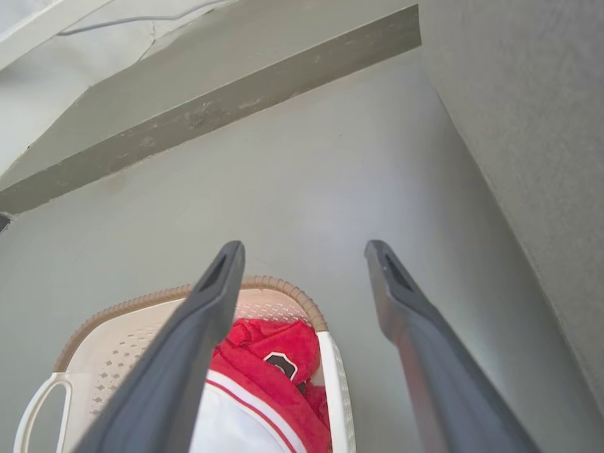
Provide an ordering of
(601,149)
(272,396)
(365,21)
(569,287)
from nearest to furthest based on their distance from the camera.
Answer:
(601,149) → (569,287) → (272,396) → (365,21)

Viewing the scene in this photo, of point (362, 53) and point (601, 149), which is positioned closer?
point (601, 149)

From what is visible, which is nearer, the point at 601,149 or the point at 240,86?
the point at 601,149

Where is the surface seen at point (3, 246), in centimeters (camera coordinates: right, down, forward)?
(-70.5, 4.8, 68.2)

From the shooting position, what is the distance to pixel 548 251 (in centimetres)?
19.4

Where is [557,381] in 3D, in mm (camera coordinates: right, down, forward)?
(230, 139, 273)

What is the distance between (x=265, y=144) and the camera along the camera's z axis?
21.12 inches

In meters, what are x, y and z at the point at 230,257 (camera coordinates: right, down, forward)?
(-0.022, 0.010, 0.096)

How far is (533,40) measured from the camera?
15.2 cm

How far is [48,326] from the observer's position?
520 mm

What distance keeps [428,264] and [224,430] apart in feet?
0.90

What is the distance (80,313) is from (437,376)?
614 mm

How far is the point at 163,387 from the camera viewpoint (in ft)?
0.19

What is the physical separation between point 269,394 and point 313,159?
0.33 meters

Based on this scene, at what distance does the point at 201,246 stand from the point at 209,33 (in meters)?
0.47

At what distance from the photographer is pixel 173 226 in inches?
20.62

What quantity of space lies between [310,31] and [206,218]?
362 mm

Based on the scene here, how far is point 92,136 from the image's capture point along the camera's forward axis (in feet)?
2.00

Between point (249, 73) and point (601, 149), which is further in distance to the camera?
point (249, 73)

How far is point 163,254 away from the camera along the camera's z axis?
504mm

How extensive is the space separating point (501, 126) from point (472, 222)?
0.18 meters

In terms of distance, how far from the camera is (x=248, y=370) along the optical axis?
300 mm

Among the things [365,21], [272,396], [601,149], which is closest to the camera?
[601,149]
